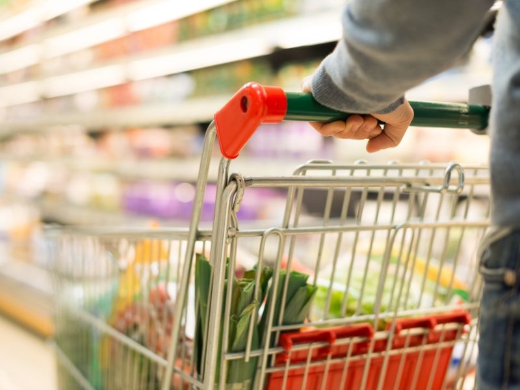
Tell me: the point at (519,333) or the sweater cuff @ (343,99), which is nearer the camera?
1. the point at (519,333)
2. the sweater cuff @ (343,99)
1. the point at (519,333)
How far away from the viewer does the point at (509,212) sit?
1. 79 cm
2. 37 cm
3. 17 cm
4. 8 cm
1. 79 cm
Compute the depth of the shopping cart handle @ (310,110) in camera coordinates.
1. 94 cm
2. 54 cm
1. 94 cm
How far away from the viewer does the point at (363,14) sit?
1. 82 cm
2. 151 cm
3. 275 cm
1. 82 cm
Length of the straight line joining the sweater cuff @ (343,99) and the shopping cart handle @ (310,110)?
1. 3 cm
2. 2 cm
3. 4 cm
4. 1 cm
3. 4 cm
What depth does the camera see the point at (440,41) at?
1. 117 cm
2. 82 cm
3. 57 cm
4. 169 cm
2. 82 cm
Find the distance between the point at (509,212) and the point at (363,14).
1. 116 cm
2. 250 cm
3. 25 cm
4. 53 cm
3. 25 cm
